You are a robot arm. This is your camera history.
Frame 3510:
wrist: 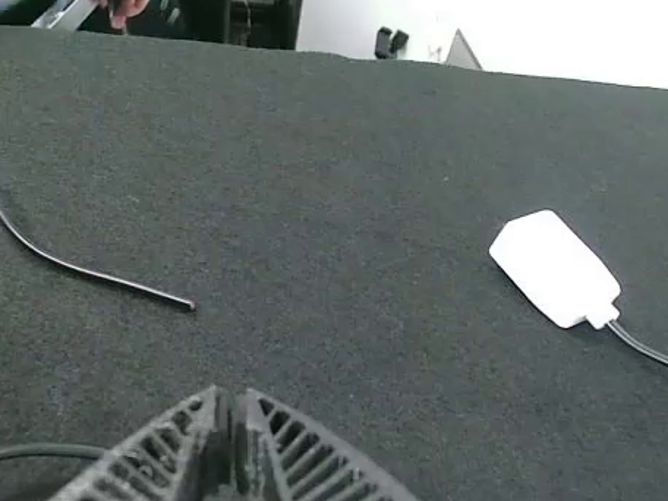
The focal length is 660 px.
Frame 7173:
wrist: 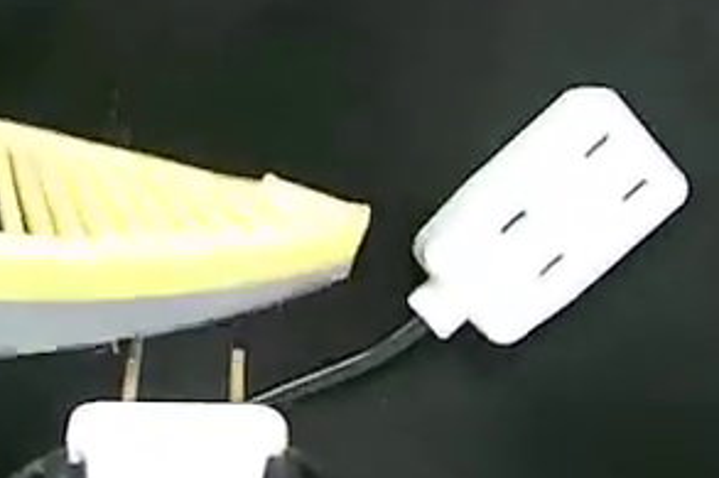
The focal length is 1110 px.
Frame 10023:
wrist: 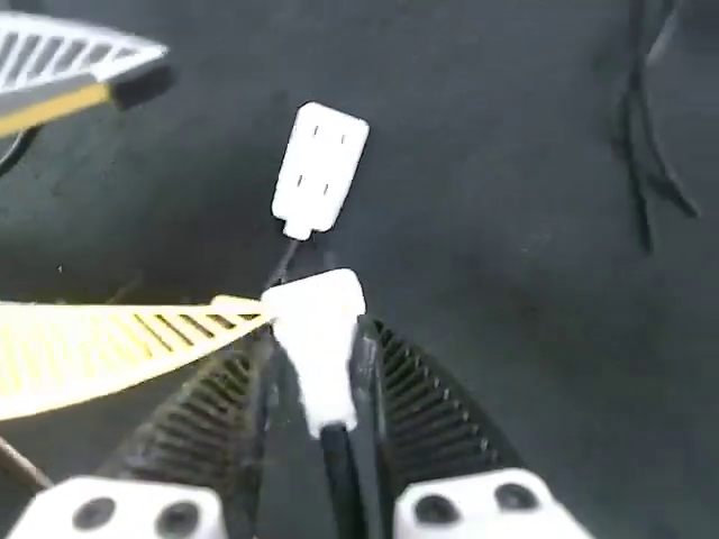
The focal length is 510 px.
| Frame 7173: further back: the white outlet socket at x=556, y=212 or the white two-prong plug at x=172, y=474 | the white outlet socket |
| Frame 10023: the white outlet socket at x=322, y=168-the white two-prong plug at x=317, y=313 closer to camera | the white two-prong plug |
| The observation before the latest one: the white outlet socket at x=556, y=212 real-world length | 2 in |
